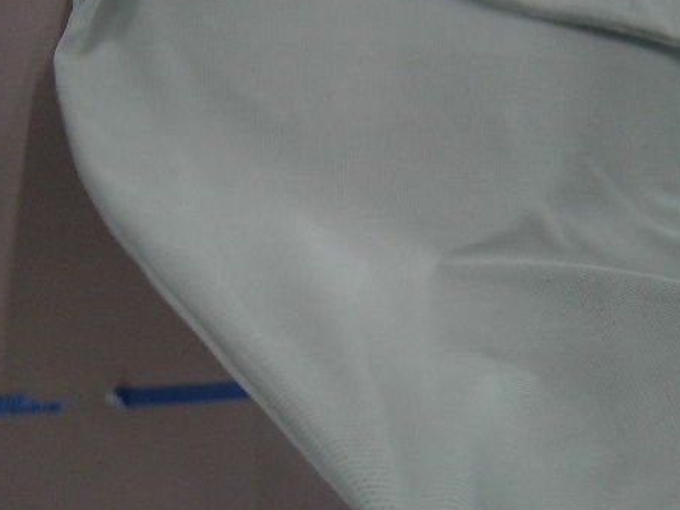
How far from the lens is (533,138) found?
17.15 inches

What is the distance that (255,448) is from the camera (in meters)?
0.404

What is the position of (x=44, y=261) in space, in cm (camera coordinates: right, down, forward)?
(-15.2, 0.3, 36.7)

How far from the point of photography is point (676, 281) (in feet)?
1.490

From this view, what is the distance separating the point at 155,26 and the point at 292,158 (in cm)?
9.9

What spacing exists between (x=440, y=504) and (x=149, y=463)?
0.719 feet

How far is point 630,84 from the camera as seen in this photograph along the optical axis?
470 mm

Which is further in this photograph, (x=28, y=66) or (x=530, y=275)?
(x=530, y=275)

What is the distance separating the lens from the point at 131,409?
1.261 feet

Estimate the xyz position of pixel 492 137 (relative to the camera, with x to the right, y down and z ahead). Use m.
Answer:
(0.093, -0.072, 0.426)

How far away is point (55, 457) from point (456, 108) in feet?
0.966

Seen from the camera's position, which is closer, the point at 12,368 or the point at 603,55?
the point at 12,368

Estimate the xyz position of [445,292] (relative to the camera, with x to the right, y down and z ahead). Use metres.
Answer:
(0.059, 0.021, 0.398)

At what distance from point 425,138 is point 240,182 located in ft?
0.385

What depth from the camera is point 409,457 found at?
228 millimetres

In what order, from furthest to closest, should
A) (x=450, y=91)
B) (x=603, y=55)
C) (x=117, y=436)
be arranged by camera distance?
(x=603, y=55) → (x=450, y=91) → (x=117, y=436)

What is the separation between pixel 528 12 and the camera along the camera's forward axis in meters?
0.434

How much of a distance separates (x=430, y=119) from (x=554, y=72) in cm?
9.6

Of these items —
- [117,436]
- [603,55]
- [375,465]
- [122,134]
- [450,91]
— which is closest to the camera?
[375,465]

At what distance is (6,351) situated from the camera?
1.194 feet

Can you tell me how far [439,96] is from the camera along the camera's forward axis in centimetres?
41.6

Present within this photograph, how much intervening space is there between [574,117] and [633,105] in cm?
5.4
